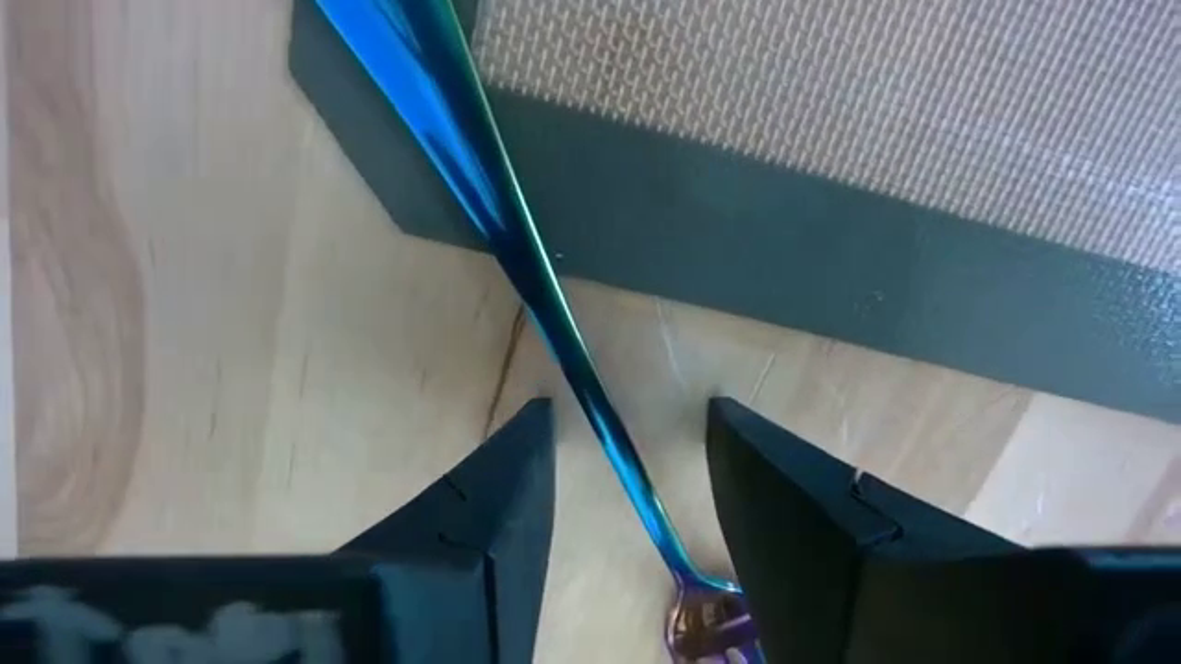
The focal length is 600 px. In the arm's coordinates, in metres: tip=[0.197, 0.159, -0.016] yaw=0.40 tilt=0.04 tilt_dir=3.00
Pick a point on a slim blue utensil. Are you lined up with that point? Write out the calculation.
Slim blue utensil: pixel (556, 332)
Spot straight below the gripper: (645, 431)
Error right in the image ≈ -0.015 m
Error up in the image ≈ 0.021 m
Image right, in the arm's axes = (cos(yaw), sin(yaw)) = (cos(0.40), sin(0.40)) = (0.921, 0.389)
Image up, in the arm's axes = (-sin(yaw), cos(yaw)) = (-0.389, 0.921)
Move = error right × image right + error up × image up = -0.015 × (0.921, 0.389) + 0.021 × (-0.389, 0.921) = (-0.022, 0.014) m
Goal = tip + move = (0.197, 0.159) + (-0.022, 0.014) = (0.175, 0.173) m
Distance to move = √((-0.022)² + 0.014²) = 0.026 m
Lined up (within 0.02 m)? 0.026 ≥ 0.02, so no
